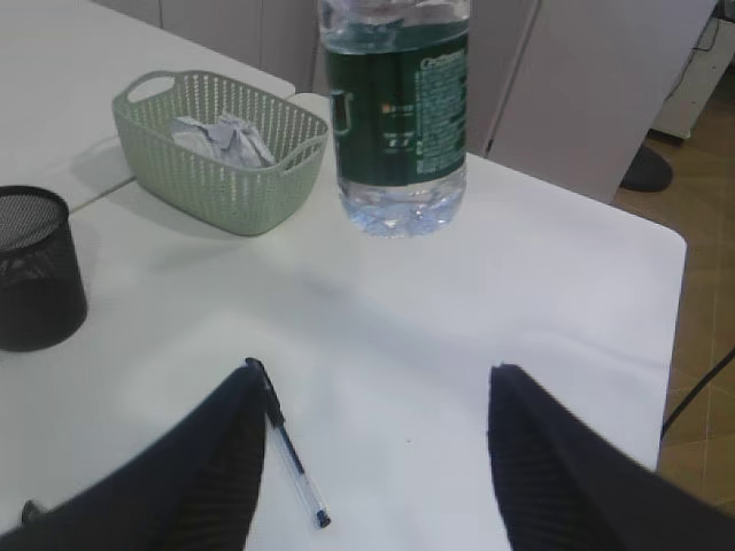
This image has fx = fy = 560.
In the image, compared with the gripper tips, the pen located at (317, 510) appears lower.
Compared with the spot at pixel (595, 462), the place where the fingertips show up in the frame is higher.
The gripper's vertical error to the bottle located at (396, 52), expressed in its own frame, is 6.7 cm up.
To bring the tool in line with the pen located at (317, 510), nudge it left.
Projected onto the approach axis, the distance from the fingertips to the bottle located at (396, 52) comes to 15.8 cm.
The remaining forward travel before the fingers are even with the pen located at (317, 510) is 20.0 cm.
